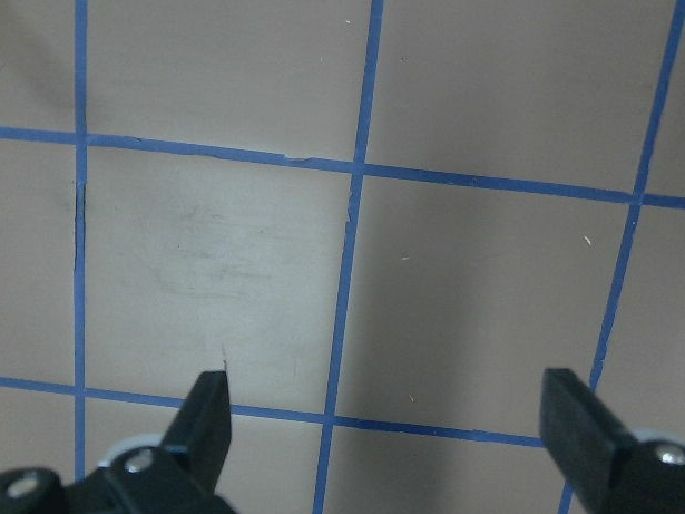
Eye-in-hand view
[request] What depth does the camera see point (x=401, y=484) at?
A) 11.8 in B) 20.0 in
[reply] B
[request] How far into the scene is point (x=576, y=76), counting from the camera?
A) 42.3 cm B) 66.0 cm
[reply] A
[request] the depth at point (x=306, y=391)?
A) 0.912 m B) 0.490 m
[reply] B
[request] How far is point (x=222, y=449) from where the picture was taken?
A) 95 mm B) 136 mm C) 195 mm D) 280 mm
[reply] B
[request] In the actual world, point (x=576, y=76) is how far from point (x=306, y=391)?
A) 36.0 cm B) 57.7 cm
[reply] A
